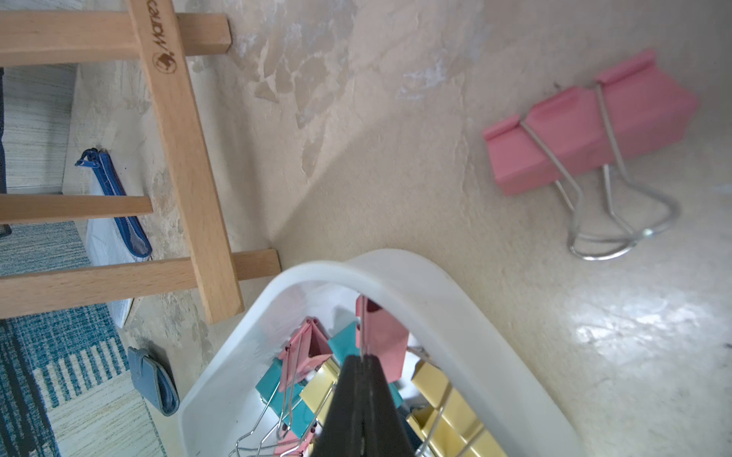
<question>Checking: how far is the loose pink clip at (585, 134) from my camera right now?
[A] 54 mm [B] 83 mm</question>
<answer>[B]</answer>
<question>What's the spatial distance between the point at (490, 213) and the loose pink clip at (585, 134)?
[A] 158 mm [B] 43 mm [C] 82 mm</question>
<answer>[B]</answer>
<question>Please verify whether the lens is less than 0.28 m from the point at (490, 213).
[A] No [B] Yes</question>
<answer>[B]</answer>
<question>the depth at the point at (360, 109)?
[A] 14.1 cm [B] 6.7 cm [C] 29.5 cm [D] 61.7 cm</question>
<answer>[A]</answer>
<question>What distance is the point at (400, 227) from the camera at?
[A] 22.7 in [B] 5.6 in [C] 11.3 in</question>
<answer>[B]</answer>
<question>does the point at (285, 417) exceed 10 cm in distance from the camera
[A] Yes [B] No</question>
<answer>[A]</answer>
